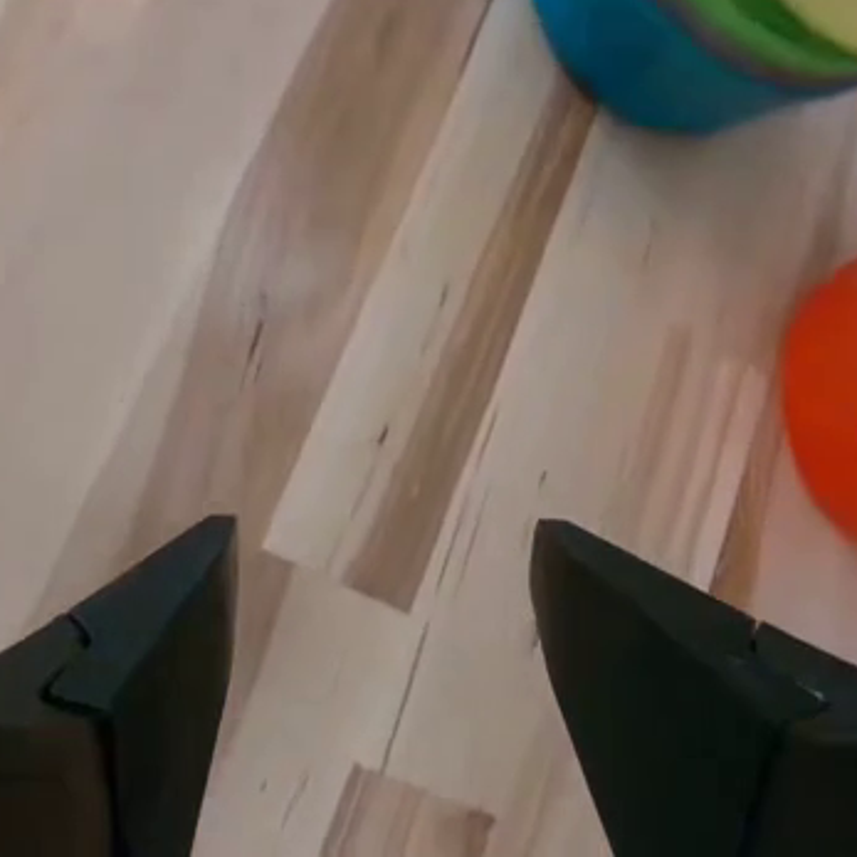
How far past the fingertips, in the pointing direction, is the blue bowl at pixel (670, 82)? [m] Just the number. 0.145
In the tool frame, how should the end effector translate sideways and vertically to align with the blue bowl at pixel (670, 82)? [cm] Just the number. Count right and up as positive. (8.6, 6.8)
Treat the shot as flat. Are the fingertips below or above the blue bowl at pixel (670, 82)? below
